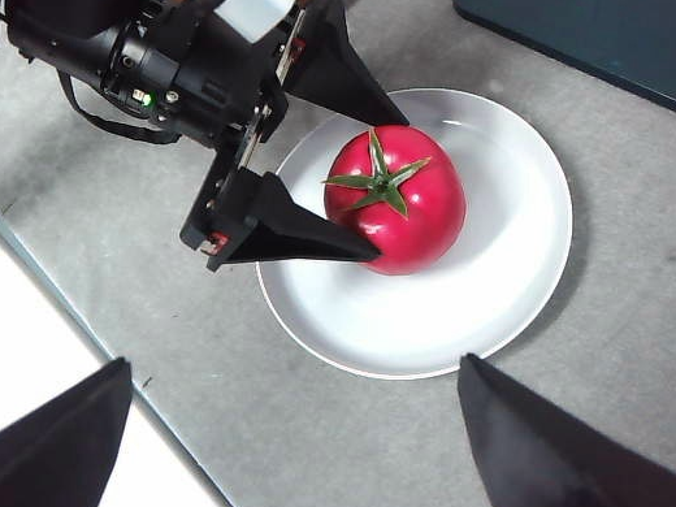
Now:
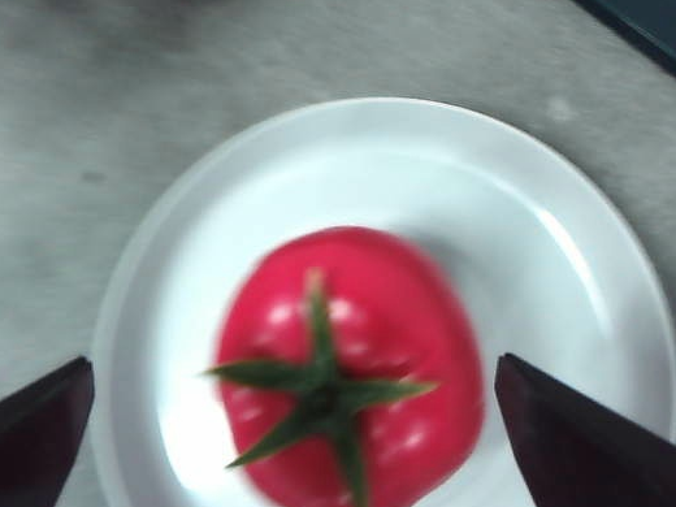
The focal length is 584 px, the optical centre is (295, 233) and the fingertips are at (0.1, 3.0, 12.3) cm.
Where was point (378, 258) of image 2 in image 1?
[405, 132]
